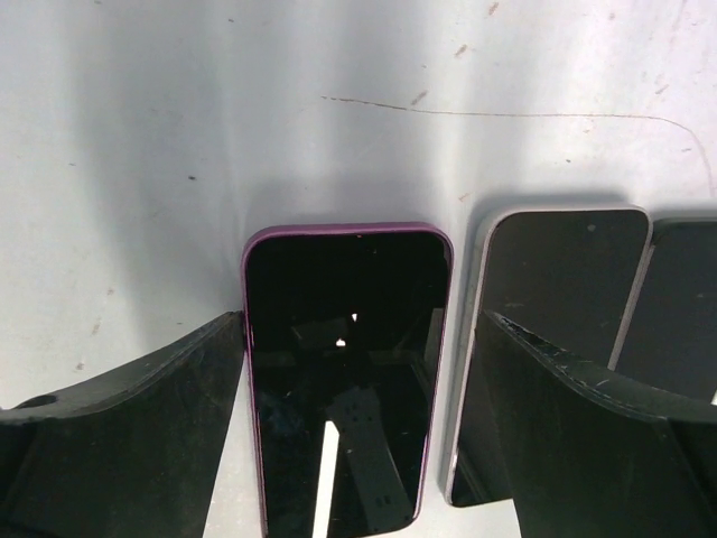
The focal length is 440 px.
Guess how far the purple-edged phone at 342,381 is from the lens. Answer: 16.5cm.
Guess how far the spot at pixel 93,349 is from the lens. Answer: 14.3cm.
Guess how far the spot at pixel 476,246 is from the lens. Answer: 16.3cm.
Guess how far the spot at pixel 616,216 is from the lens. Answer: 16.7cm.
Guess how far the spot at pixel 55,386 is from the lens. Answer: 14.5cm.
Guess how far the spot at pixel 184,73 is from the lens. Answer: 12.2cm.
